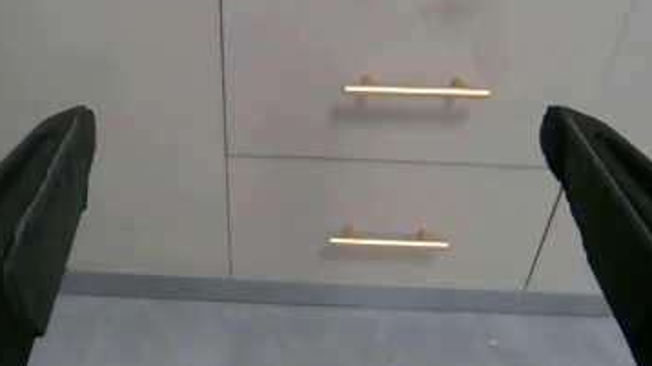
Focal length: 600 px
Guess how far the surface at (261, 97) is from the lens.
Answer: 64.2 centimetres
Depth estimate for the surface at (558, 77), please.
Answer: 64.4 centimetres
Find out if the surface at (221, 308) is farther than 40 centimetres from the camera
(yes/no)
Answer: yes
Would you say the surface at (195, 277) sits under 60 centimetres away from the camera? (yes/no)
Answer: no
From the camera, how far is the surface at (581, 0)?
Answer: 59.1 centimetres
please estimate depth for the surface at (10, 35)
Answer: 58.4 centimetres
